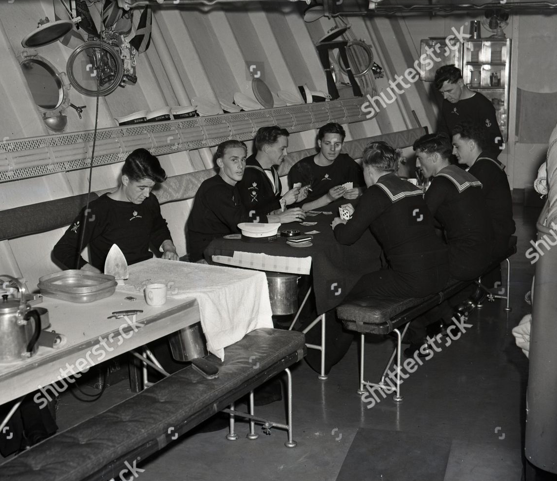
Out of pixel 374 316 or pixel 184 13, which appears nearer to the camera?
pixel 374 316

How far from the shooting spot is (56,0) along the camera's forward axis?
634cm

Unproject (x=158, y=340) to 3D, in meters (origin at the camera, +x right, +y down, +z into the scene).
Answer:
(-0.80, 0.67, 5.01)

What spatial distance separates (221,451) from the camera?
443 centimetres

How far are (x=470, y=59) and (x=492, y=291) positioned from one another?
6532 millimetres

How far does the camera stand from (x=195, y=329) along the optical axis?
4080 millimetres

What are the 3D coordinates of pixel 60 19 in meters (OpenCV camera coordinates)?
(-1.78, -1.80, 6.04)

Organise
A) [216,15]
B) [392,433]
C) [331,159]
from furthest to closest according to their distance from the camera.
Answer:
[216,15] > [331,159] > [392,433]

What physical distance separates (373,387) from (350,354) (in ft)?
2.54

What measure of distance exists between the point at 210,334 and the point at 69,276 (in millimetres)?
819

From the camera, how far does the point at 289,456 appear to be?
4.38 metres

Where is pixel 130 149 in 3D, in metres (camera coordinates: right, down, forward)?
(-1.32, -0.81, 6.62)

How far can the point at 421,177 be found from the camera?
7.12 meters

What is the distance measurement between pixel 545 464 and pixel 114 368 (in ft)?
9.68

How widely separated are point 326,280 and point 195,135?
282cm

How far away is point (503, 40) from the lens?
1253cm

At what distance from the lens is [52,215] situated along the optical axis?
5.67 meters

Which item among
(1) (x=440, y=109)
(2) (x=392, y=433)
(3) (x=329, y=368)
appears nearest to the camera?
(2) (x=392, y=433)

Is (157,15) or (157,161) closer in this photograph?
(157,161)

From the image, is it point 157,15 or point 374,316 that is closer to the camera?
point 374,316

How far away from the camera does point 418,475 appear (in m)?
4.19

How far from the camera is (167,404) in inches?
141

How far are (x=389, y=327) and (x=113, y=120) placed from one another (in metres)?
3.24
